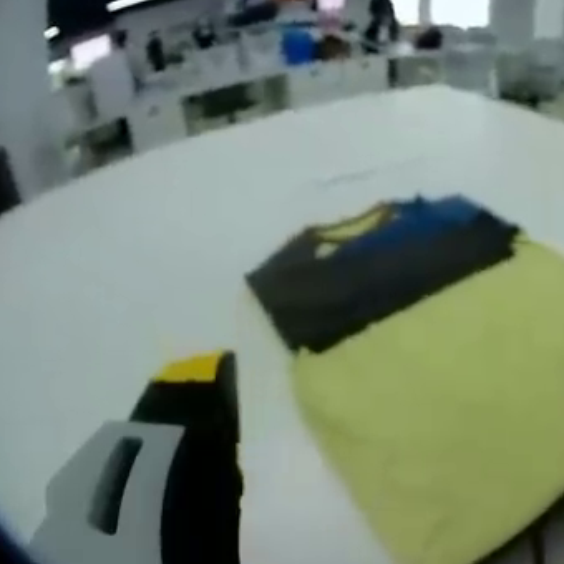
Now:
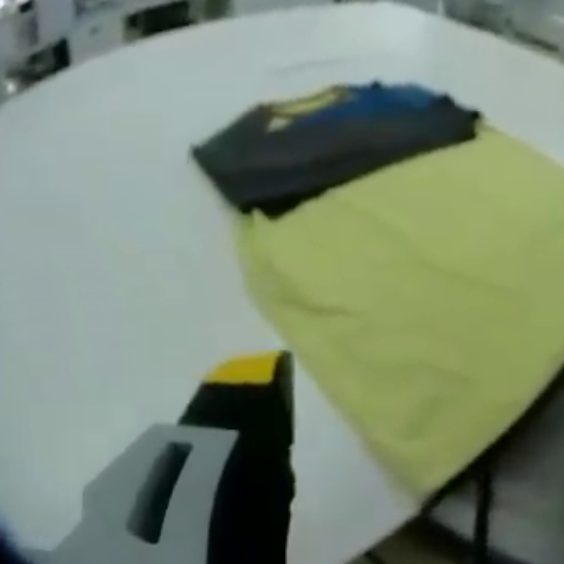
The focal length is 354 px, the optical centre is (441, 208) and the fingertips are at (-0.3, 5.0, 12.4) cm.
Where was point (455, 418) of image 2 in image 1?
[462, 533]
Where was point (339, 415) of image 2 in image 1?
[368, 525]
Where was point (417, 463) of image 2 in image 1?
out of view
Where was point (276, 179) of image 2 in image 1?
[323, 313]
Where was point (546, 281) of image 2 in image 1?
out of view
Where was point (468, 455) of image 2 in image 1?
[469, 561]
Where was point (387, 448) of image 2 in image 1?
[403, 552]
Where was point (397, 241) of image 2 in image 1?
[430, 377]
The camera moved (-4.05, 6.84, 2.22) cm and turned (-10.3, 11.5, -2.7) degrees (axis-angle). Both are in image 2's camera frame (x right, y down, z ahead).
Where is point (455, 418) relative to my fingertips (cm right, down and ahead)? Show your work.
Same point in image 1: (462, 533)
Lens distortion: large, but it mostly cancels out here
Corrected for the turn = (462, 533) rotated by (10.3, -11.5, 2.7) degrees = (380, 433)
Disparity in x = 380 − 455 = -75 px
Pixels from centre = 380 − 441 = -61 px
Depth = (focal length × move right − pixels from centre × move ahead) ÷ disparity = (354 × (-4.05) − (-61) × 2.22) ÷ (-75) = (-1433.7 − (-135.42)) ÷ (-75) = -1298.28 ÷ (-75) = 17.3 cm
Right of the camera ≈ 0.8 cm
Down from the camera ≈ 11.8 cm
From the fingertips = (right, down, depth) − fingertips = (0.8, 11.8, 17.3) − (-0.3, 5.0, 12.4) = (1.1, 6.8, 4.9) cm
Between the fingers? no
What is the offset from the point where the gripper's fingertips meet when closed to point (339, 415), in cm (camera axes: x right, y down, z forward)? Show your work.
Same point in image 1: (368, 525)
Lens distortion: too large to triangulate
Depth by eye ≈ 16.8 cm
Right of the camera ≈ -5.8 cm
Down from the camera ≈ 11.7 cm
From the fingertips = (right, down, depth) − fingertips = (-5.8, 11.7, 16.8) − (-0.3, 5.0, 12.4) = (-5.5, 6.7, 4.4) cm
Between the fingers? no
